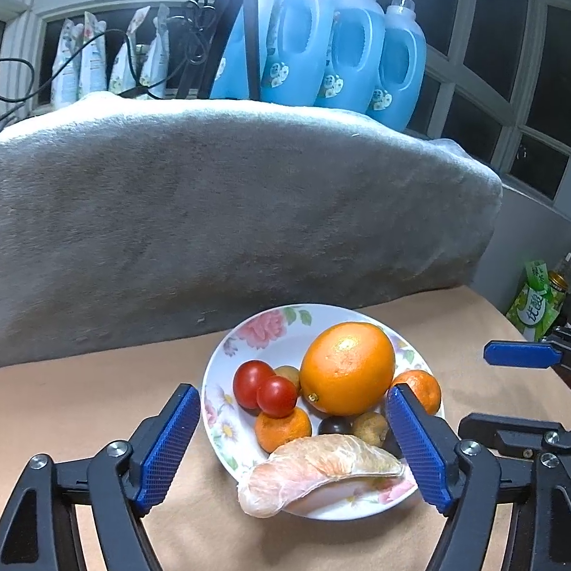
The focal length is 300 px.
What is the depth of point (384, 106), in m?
0.435
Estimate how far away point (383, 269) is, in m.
0.308
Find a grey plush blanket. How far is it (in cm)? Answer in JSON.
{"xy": [108, 222], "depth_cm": 15.9}
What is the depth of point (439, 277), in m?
0.364
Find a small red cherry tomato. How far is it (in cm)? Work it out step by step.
Position in the image: (249, 376)
Edges: (239, 405), (261, 361)
Apparent size = √((261 - 239)² + (405 - 361)²) = 49 px
True size ≈ 3.3 cm
Depth = focal length × true size / apparent size = 300 × 3.3 / 49 = 20.2 cm
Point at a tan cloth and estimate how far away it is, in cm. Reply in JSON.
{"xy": [225, 561], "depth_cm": 12.7}
